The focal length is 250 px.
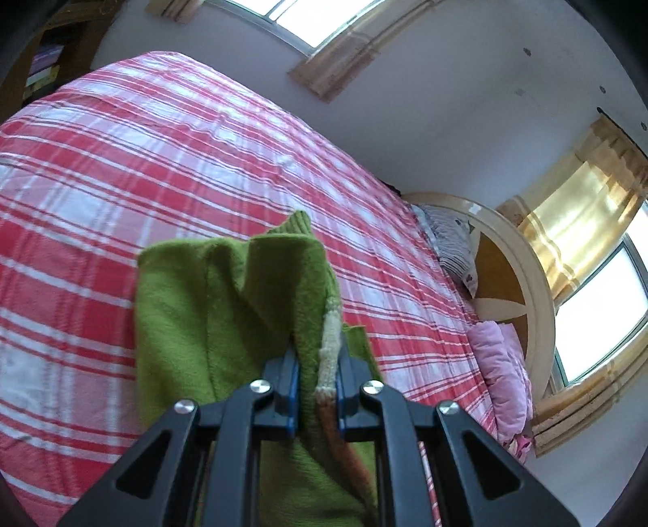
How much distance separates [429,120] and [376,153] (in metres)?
0.62

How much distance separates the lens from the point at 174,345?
0.376 ft

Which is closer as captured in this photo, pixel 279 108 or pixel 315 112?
pixel 279 108

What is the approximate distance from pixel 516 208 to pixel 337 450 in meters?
1.74

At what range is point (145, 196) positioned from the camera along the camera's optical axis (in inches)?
7.75

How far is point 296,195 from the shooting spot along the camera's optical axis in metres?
0.43

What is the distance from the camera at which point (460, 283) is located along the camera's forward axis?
3.850 ft

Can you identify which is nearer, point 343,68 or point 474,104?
point 343,68

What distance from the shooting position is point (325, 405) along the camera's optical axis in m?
0.09

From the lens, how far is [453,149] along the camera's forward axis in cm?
168.2

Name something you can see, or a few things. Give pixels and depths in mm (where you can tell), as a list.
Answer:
- sweater (227, 308)
- striped pillow (454, 243): 1227 mm
- pink quilt (502, 373): 686 mm
- round headboard (519, 260): 1095 mm
- plaid bedspread (142, 162): 212 mm

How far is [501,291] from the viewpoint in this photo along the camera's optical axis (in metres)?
1.14

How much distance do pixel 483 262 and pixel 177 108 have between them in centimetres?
161.0

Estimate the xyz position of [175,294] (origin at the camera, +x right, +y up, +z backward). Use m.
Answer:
(-0.086, -0.011, -0.133)

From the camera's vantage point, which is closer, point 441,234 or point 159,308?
point 159,308

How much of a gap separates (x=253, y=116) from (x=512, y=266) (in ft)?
4.86

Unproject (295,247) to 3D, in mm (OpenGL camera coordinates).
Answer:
(-11, 13, -118)

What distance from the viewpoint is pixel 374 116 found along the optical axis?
1.70m
